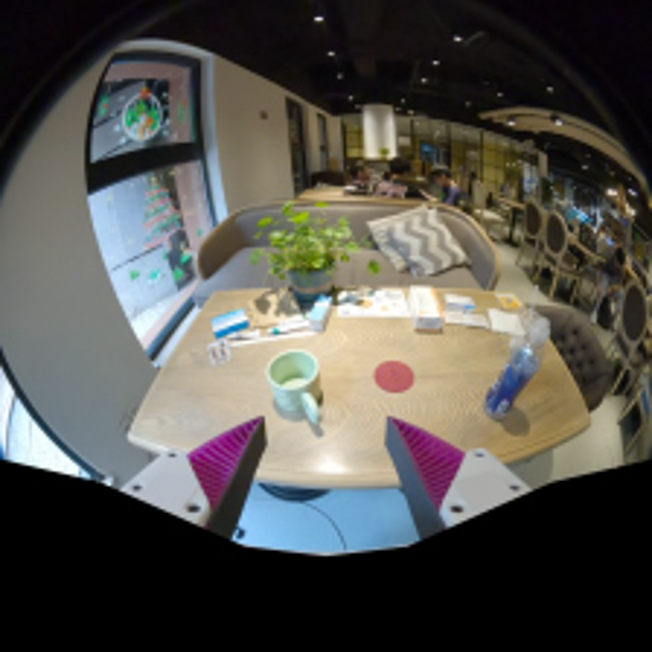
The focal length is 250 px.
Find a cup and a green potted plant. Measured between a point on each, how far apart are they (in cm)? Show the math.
Cup: at (292, 376), depth ≈ 54.4 cm
Green potted plant: at (304, 248), depth ≈ 67.9 cm
Offset in the image plane ≈ 32.3 cm
Depth offset = 67.9 - 54.4 = 13.5 cm
Distance = sqrt(offset in the image plane^2 + depth offset^2) = sqrt(32.3^2 + 13.5^2) = 35.0 cm
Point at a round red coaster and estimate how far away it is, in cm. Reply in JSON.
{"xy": [391, 376], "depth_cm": 54.5}
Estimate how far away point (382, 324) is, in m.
0.698
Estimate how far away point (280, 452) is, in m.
0.415
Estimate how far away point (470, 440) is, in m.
0.396
